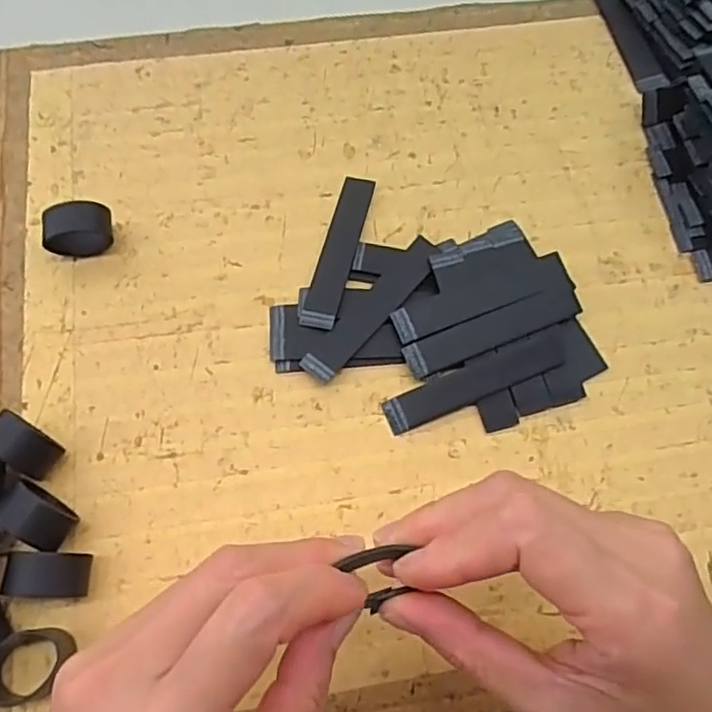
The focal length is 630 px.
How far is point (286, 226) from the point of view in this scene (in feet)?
1.104

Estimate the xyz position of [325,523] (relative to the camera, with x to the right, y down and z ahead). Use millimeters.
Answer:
(-14, 75, 283)

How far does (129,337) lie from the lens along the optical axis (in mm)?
311

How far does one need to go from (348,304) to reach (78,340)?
13.4 cm

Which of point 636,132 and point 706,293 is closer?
point 706,293

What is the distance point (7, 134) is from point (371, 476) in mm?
279

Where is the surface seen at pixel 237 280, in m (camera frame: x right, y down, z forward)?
(-0.061, -0.039, 0.324)

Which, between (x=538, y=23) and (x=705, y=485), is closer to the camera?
(x=705, y=485)

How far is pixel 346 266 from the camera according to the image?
1.066 feet

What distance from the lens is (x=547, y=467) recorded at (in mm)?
296

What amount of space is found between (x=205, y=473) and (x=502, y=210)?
20.8 centimetres

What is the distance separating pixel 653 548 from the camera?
18.4cm

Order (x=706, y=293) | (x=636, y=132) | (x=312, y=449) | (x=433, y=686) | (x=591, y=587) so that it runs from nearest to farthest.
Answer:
(x=591, y=587)
(x=433, y=686)
(x=312, y=449)
(x=706, y=293)
(x=636, y=132)

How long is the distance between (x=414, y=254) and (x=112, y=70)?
0.214m

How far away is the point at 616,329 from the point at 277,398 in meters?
0.176

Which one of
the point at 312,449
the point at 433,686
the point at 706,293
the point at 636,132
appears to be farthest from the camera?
the point at 636,132

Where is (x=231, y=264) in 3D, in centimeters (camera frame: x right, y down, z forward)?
(-6.5, -4.7, 32.7)

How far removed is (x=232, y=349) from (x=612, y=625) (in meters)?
0.208

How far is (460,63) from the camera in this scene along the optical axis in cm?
38.3

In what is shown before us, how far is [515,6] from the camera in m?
0.401

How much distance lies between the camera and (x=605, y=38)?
1.293 feet

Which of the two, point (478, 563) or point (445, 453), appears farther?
point (445, 453)

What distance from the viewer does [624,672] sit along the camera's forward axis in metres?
0.171
